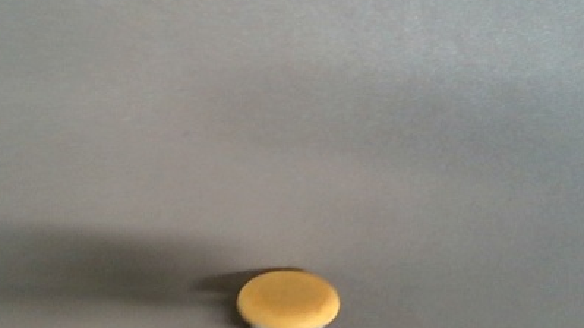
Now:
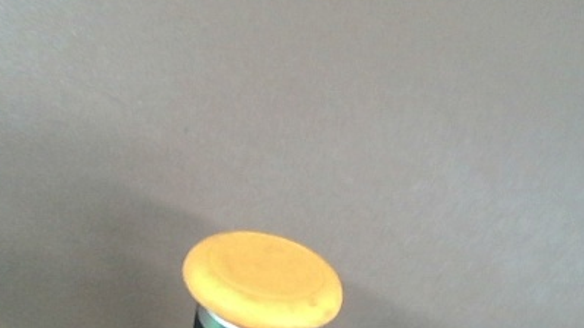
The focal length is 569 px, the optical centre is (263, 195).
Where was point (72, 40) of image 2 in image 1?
[24, 73]
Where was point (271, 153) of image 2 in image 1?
[283, 133]
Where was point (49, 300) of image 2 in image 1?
out of view
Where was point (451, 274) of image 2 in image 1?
[485, 198]
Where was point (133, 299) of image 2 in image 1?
[185, 314]
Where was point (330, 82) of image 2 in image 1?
[327, 40]
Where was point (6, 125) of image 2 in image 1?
out of view
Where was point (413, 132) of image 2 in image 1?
[425, 69]
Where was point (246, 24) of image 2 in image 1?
out of view
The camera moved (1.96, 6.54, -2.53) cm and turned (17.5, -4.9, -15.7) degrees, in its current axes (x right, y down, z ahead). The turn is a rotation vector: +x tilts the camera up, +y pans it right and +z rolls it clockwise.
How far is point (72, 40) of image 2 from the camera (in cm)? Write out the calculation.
In image 1: (24, 73)
Lens distortion: small
Without the rotation = (24, 73) rotated by (-17.5, 4.9, 15.7) degrees = (102, 198)
Shift in y = 198 - 40 = 158 px
Pixels from centre = 198 - 195 = 3 px
Depth = (focal length × move down - pixels from centre × move ahead) / shift = (569 × 6.54 - 3 × (-2.53)) / 158 = (3721.26 - (-7.59)) / 158 = 3728.85 / 158 = 23.6 cm
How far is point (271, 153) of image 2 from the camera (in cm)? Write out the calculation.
In image 1: (283, 133)
Lens distortion: small
Without the rotation = (283, 133) rotated by (-17.5, 4.9, 15.7) degrees = (325, 321)
Shift in y = 321 - 153 = 168 px
Pixels from centre = 321 - 195 = 126 px
Depth = (focal length × move down - pixels from centre × move ahead) / shift = (569 × 6.54 - 126 × (-2.53)) / 168 = (3721.26 - (-318.78)) / 168 = 4040.04 / 168 = 24.0 cm
